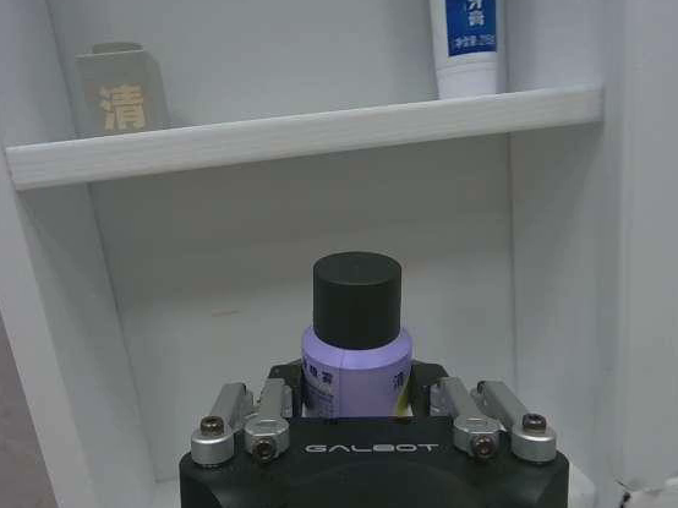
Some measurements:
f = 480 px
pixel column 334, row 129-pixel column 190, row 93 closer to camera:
Pixel column 334, row 129
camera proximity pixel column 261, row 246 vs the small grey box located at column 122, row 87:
The small grey box located at column 122, row 87
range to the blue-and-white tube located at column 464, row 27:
9.6 inches
